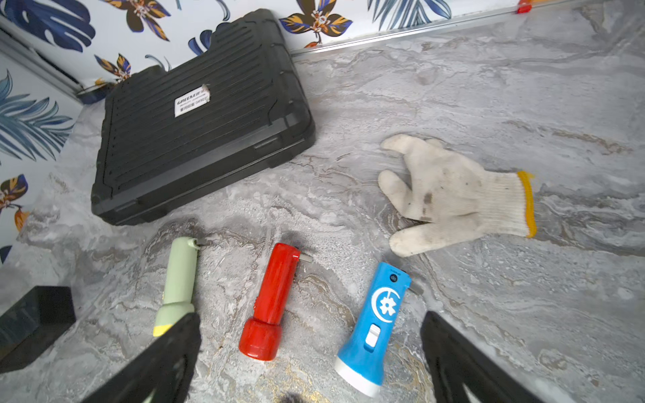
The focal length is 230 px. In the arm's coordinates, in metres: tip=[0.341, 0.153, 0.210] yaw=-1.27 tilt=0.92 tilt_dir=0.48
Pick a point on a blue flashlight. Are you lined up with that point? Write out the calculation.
Blue flashlight: at (375, 321)
Spot straight below the gripper: (351, 315)
Gap right in the picture: about 0.027 m
Gap up in the picture: about -0.004 m
Picture right, in the arm's axes = (cos(yaw), sin(yaw)) = (cos(-1.27), sin(-1.27)) = (0.296, -0.955)
Picture up, in the arm's axes = (-sin(yaw), cos(yaw)) = (0.955, 0.296)
Move = gap right * picture right + gap up * picture up = 0.027 * (0.296, -0.955) + (-0.004) * (0.955, 0.296) = (0.004, -0.027) m
Goal = tip + move = (0.341, 0.153) + (0.004, -0.027) = (0.345, 0.126) m
Distance to move = sqrt(0.004^2 + (-0.027)^2) = 0.027 m
Lined up (within 0.02 m)? 0.027 >= 0.02, so no
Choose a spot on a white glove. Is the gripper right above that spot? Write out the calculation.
White glove: at (450, 195)
Spot straight below the gripper: (351, 315)
Gap right in the picture: about 0.128 m
Gap up in the picture: about 0.124 m
Picture right, in the arm's axes = (cos(yaw), sin(yaw)) = (cos(-1.27), sin(-1.27)) = (0.296, -0.955)
Picture up, in the arm's axes = (-sin(yaw), cos(yaw)) = (0.955, 0.296)
Move = gap right * picture right + gap up * picture up = 0.128 * (0.296, -0.955) + 0.124 * (0.955, 0.296) = (0.156, -0.086) m
Goal = tip + move = (0.341, 0.153) + (0.156, -0.086) = (0.497, 0.067) m
Distance to move = sqrt(0.156^2 + (-0.086)^2) = 0.178 m
Lined up (within 0.02 m)? 0.178 >= 0.02, so no
